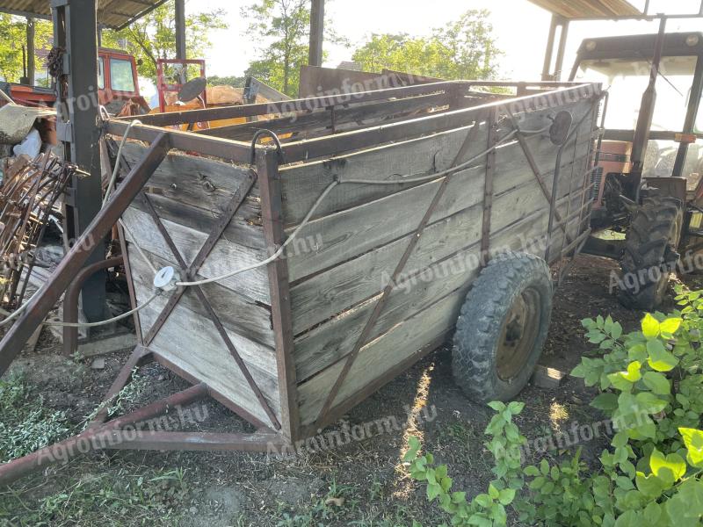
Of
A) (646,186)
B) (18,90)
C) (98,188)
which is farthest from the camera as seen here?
(18,90)

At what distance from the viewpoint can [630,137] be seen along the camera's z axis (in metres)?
5.02

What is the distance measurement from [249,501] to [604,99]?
444 cm

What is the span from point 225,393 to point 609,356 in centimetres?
176

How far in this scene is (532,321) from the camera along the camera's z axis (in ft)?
10.8

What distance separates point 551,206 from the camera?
139 inches

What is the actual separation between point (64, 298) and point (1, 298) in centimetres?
60

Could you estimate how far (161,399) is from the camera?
2729 mm

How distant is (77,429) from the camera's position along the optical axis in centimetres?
269

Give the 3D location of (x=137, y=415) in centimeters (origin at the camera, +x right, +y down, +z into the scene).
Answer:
(-100, 71, 237)

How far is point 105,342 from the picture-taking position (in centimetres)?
352

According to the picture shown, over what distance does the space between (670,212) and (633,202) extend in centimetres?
63

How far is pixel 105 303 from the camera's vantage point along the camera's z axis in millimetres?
3660

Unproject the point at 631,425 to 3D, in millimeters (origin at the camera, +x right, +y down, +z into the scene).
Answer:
(986, 571, 1784)

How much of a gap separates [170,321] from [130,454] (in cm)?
69

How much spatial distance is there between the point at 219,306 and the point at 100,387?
4.97ft

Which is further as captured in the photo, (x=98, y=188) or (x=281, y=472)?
(x=98, y=188)

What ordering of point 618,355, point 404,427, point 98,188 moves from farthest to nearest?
point 98,188 → point 404,427 → point 618,355

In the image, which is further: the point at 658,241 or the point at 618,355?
the point at 658,241

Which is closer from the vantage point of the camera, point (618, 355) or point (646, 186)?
point (618, 355)

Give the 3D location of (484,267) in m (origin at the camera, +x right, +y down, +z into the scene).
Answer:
(0.78, 0.02, 2.97)

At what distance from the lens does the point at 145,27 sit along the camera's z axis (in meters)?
19.7

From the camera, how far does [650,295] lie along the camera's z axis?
436 cm
